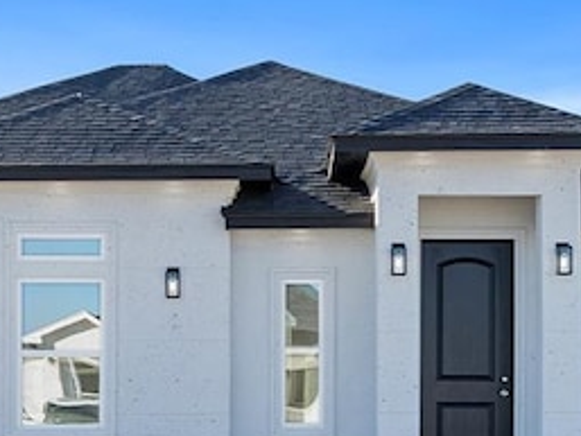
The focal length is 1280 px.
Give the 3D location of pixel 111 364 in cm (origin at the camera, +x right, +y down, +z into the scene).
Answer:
(-203, 166, 1437)

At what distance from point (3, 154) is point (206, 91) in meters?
5.60

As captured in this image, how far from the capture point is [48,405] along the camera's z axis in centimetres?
1440

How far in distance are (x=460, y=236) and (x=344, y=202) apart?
1.39 meters

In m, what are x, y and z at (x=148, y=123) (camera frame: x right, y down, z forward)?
(-1.69, -1.13, 15.24)

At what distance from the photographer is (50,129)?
593 inches

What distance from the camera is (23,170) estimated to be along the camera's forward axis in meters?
14.2

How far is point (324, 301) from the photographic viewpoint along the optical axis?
48.9 feet

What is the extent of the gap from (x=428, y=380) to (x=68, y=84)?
9.00 meters

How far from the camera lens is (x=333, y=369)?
1483 centimetres

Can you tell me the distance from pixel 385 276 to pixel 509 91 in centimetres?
286

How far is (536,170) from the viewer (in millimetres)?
14451

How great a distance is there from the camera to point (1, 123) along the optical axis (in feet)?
49.9

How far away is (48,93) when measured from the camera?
2034 cm

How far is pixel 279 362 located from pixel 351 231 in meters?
1.74

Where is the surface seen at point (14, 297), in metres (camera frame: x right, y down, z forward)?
(-3.13, 0.89, 14.36)

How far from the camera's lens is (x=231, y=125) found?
716 inches

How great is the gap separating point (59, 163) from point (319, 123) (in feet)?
16.5
